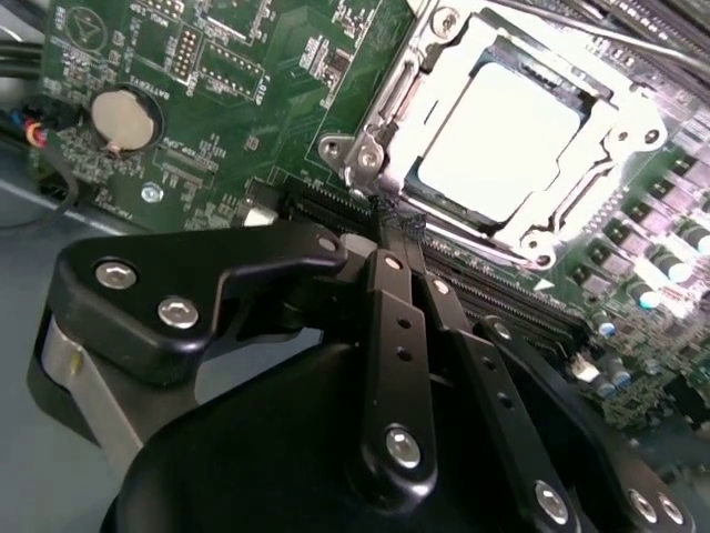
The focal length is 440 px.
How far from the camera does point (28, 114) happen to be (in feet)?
0.44

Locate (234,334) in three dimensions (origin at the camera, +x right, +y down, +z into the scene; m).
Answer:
(-0.027, 0.016, 0.102)

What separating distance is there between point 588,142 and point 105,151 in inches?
6.36

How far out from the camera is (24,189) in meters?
0.16

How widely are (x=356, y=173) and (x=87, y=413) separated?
109mm

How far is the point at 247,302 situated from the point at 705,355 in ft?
0.70

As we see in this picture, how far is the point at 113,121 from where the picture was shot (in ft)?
0.47

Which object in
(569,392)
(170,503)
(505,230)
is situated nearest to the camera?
(170,503)

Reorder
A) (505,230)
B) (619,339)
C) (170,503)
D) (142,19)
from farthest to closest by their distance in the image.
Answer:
1. (619,339)
2. (505,230)
3. (142,19)
4. (170,503)

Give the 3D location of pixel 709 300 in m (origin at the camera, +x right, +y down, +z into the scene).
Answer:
(0.150, 0.015, 0.183)

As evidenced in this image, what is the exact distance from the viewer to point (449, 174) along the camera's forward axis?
0.490ft

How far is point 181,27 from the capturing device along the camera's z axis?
135 mm

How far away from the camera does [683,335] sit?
0.634 feet

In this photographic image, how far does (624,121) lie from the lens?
14.3 cm

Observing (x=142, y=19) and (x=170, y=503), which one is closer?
(x=170, y=503)

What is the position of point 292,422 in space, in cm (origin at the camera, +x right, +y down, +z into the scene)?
(-1.0, 2.5, 6.9)

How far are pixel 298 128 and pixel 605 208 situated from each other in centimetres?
11.6

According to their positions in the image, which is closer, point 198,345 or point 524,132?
point 198,345

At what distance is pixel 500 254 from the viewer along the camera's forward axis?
16.9cm

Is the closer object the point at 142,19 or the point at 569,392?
the point at 569,392

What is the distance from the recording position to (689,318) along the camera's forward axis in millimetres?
188

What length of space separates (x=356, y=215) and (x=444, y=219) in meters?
0.03

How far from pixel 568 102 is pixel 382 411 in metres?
0.12
